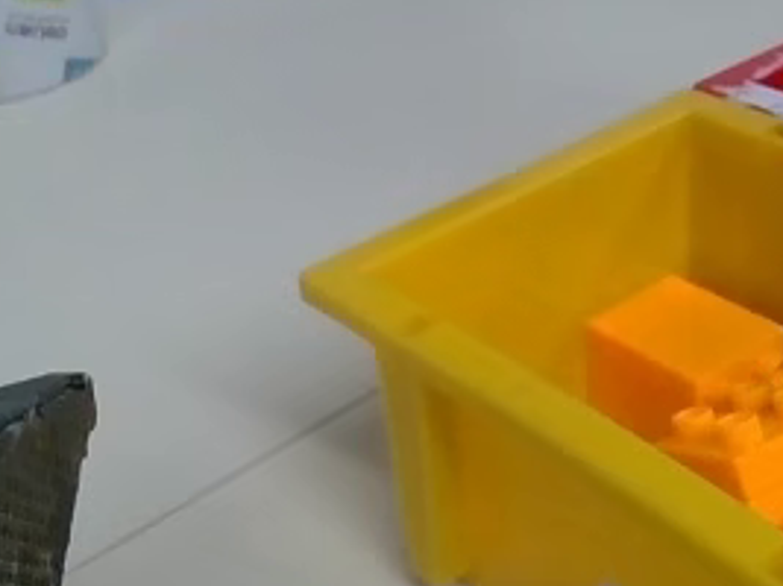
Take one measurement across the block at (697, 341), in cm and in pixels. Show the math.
Actual size ≈ 4.5 cm
Opposite edges: (588, 390), (757, 316)
Size in pixels = √((757 - 588)² + (390 - 316)²) = 184 px
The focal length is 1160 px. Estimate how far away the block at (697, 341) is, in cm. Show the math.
Distance from the camera = focal length · actual size / size in pixels = 1160 · 4.5 / 184 = 28.4 cm
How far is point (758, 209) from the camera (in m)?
0.280
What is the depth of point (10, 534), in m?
0.082
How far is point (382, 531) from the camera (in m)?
0.281
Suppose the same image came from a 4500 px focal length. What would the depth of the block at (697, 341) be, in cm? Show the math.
Distance from the camera = focal length · actual size / size in pixels = 4500 · 4.5 / 184 = 110.1 cm
